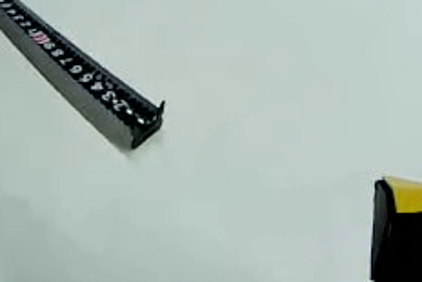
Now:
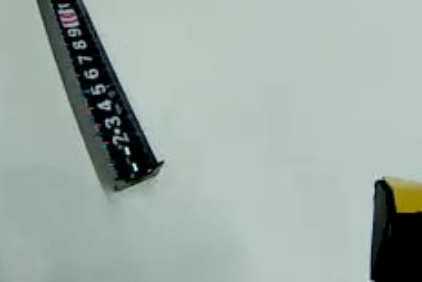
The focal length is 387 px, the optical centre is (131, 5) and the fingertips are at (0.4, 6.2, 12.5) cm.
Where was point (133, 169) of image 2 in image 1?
[140, 122]
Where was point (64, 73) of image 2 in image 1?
[50, 76]
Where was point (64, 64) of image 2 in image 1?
[49, 69]
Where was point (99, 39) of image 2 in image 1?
[72, 44]
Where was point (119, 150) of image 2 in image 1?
[122, 113]
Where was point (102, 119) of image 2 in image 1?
[99, 96]
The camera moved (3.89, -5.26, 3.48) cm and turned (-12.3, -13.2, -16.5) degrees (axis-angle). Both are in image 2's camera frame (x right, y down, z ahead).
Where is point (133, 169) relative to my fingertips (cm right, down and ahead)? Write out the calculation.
Same point in image 1: (140, 122)
Lens distortion: noticeable, but triangulation still works here
Without the rotation = (140, 122) rotated by (12.3, 13.2, 16.5) degrees = (206, 49)
Disparity in y = 49 − 169 = -120 px
Pixels from centre = 49 − 5 = 44 px
Depth = (focal length × move down − pixels from centre × move ahead) ÷ disparity = (387 × (-5.26) − 44 × 3.48) ÷ (-120) = (-2035.62 − 153.12) ÷ (-120) = -2188.74 ÷ (-120) = 18.2 cm
Right of the camera ≈ 0.1 cm
Down from the camera ≈ 8.2 cm
Offset = (right, down, depth) − fingertips = (0.1, 8.2, 18.2) − (0.4, 6.2, 12.5) = (-0.3, 2.0, 5.7) cm
If I closed now, would that point be between the fingertips? no
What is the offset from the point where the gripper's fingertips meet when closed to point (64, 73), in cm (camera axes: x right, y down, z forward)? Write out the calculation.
Same point in image 1: (50, 76)
Lens distortion: small
Without the rotation = (50, 76) rotated by (12.3, 13.2, 16.5) degrees = (135, -20)
Disparity in y = -20 − 73 = -93 px
Pixels from centre = -20 − 5 = -25 px
Depth = (focal length × move down − pixels from centre × move ahead) ÷ disparity = (387 × (-5.26) − (-25) × 3.48) ÷ (-93) = (-2035.62 − (-87)) ÷ (-93) = -1948.62 ÷ (-93) = 21.0 cm
Right of the camera = (x − centre x) × depth ÷ focal length = (64 − 131) × 21.0 ÷ 387 = -3.6 cm
Down from the camera = (y − centre y) × depth ÷ focal length = (73 − 5) × 21.0 ÷ 387 = 3.7 cm
Offset = (right, down, depth) − fingertips = (-3.6, 3.7, 21.0) − (0.4, 6.2, 12.5) = (-4.0, -2.5, 8.5) cm
If I closed now, would that point be between the fingertips? no
